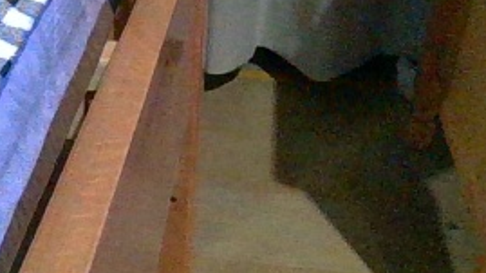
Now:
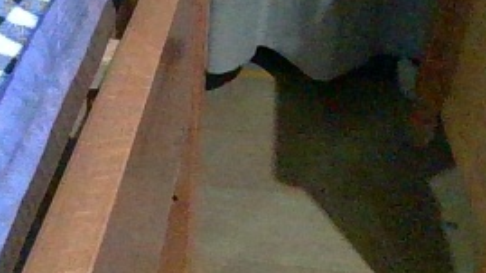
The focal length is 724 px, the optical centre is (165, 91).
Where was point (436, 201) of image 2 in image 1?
[435, 202]
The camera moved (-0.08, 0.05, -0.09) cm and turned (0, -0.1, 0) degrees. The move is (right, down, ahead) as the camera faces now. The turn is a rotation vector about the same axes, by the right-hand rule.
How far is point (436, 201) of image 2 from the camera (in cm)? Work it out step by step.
Same point in image 1: (435, 202)
Lens distortion: small
With the camera's turn undone = (435, 202) rotated by (0, 0.1, 0) degrees = (436, 202)
Parallax in y = 202 - 201 = 1 px, too small to triangulate
Depth ≈ 86.7 cm
